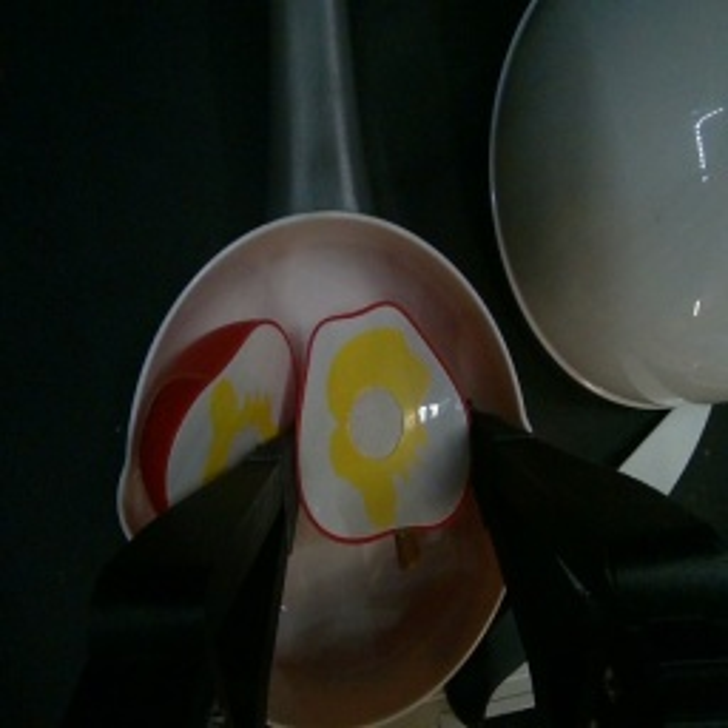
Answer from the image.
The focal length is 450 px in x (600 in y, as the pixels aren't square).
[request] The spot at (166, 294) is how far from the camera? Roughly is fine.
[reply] 15 cm.
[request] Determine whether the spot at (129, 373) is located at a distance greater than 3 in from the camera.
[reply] Yes.
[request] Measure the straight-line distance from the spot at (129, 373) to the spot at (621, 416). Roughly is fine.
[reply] 17 cm.
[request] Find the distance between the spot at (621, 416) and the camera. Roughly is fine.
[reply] 16 cm.
